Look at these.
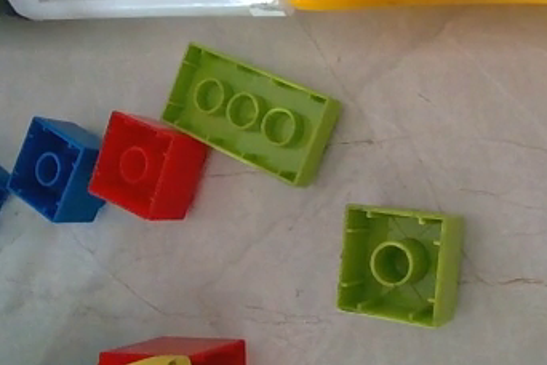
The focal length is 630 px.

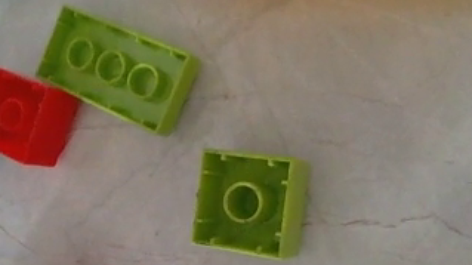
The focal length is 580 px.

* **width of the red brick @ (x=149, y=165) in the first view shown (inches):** 1.5
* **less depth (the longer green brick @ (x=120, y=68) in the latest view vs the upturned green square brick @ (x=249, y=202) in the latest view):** upturned green square brick
